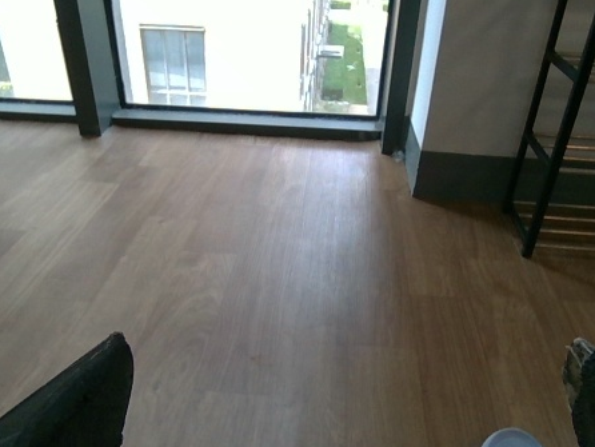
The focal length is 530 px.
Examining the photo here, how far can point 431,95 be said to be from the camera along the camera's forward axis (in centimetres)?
114.9

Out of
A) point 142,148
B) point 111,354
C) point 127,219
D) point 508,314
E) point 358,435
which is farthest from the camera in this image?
point 142,148

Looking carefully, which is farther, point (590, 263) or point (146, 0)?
point (146, 0)

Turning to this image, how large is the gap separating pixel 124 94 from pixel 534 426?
152.6 centimetres

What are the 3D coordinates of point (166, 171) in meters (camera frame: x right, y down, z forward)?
(-0.332, -0.131, 1.353)

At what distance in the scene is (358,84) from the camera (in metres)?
1.714

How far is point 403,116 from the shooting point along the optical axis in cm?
145.2

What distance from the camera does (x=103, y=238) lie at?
1070mm

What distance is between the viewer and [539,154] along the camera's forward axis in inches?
43.47

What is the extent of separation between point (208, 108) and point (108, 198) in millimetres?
611

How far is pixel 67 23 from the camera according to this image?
1479mm

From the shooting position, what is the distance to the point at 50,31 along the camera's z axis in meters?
1.731

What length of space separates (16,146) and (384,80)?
109.4 cm

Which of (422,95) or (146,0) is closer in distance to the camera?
(422,95)

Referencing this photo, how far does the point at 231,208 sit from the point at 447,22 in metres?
0.588

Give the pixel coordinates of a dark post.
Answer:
(70,20)

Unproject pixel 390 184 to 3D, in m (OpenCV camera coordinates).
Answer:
(0.221, -0.092, 1.280)

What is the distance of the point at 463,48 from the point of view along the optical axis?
1.094 m
